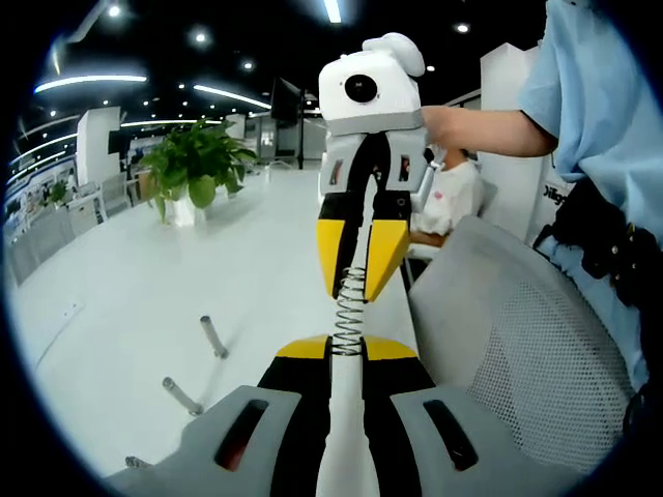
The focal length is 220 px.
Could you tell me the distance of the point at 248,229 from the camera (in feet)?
1.752

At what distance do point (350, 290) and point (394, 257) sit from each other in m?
0.034

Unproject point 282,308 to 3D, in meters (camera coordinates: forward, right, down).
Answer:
(0.291, -0.081, 0.092)

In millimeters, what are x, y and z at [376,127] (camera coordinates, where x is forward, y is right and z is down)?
(154, 28, -89)

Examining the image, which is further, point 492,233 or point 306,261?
point 306,261

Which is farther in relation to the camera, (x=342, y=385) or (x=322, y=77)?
(x=342, y=385)

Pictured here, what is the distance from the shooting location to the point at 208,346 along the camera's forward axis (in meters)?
0.209

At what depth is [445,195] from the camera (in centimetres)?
89.6

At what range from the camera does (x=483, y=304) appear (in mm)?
201

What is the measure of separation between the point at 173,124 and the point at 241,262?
6.221 meters

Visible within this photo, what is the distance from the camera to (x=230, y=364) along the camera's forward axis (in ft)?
0.635

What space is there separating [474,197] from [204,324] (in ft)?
3.309

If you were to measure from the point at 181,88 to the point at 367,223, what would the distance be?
17.830 ft

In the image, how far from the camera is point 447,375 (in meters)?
0.192

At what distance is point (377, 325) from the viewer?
27.2 cm

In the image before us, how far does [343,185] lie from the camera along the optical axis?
0.508 ft

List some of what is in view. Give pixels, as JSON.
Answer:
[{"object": "spring", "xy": [349, 305]}, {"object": "grey mesh chair", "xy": [538, 341]}]

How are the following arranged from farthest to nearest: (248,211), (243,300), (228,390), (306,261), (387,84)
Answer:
(248,211) → (306,261) → (243,300) → (228,390) → (387,84)
